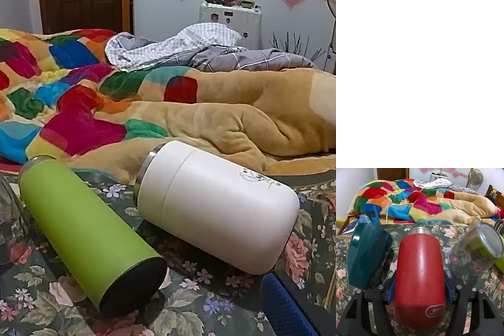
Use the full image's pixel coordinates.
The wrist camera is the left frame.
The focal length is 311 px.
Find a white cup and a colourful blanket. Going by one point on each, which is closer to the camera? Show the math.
White cup: pixel (218, 205), depth: about 23.7 cm
Colourful blanket: pixel (137, 105), depth: about 69.0 cm
Compare the depths: 23.7 < 69.0
Closer: white cup
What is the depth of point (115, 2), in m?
2.347
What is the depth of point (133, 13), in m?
1.883
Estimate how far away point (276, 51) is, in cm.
69.6
